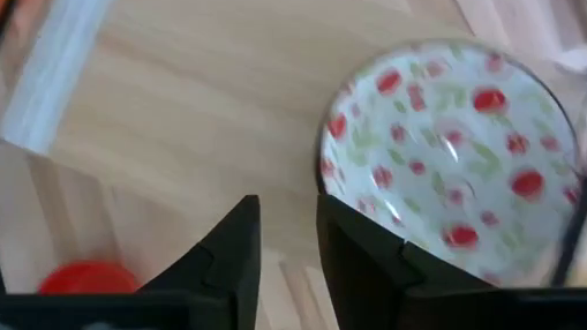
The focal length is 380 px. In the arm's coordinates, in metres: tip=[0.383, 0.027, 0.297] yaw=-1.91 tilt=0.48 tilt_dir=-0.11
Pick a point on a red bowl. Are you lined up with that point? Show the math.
Red bowl: at (88, 278)
Going straight down, the gripper lands at: (303, 204)
Gap right in the picture ≈ -0.237 m
Gap up in the picture ≈ -0.087 m
Picture right, in the arm's axes = (cos(yaw), sin(yaw)) = (cos(-1.91), sin(-1.91)) = (-0.333, -0.943)
Picture up, in the arm's axes = (-sin(yaw), cos(yaw)) = (0.943, -0.333)
Move = gap right × picture right + gap up × picture up = -0.237 × (-0.333, -0.943) + (-0.087) × (0.943, -0.333) = (-0.003, 0.252) m
Target = tip + move = (0.383, 0.027) + (-0.003, 0.252) = (0.380, 0.279) m
Distance to move = √((-0.003)² + 0.252²) = 0.252 m
Lined up (within 0.02 m)? 0.252 ≥ 0.02, so no
